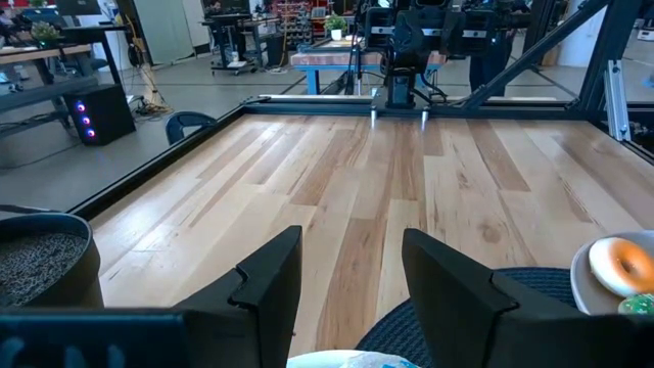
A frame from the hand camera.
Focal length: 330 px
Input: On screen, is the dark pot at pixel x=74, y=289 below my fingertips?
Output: yes
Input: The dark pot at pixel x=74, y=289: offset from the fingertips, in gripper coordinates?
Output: 6.3 inches to the left, 2.6 inches down, 2.4 inches forward
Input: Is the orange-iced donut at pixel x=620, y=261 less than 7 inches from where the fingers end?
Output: no
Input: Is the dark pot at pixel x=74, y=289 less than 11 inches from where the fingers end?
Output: yes
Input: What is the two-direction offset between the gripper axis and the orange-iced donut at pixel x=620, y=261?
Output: 8.8 inches to the right, 3.5 inches down
